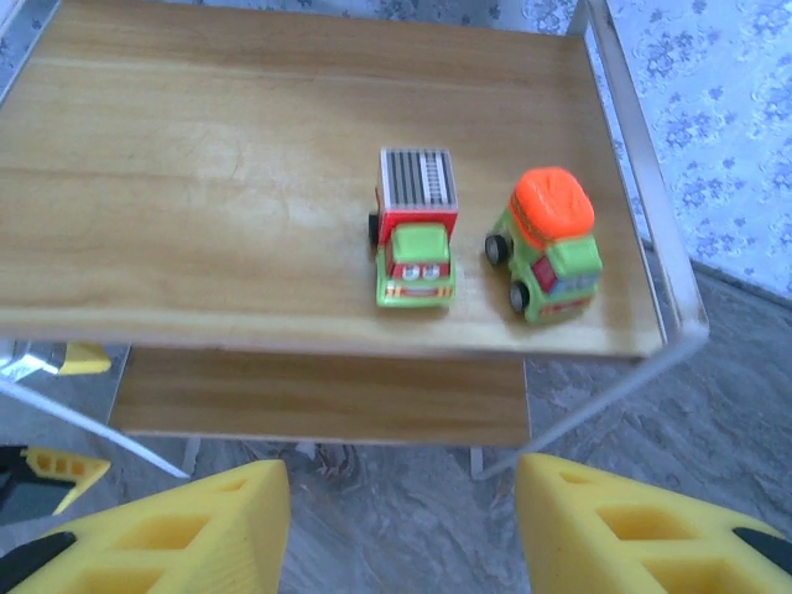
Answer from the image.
(1) Looking from the camera, where would a wedge on the orange-topped car at (x=542, y=235) stop it from drifting sideways into the striped-top car at (x=411, y=225), right or left?
A. left
B. right
Solution: A
(2) Would pushing the striped-top car at (x=411, y=225) to the right, as seen from the camera, move it toward the orange-topped car at (x=542, y=235)?
A. yes
B. no
Solution: A
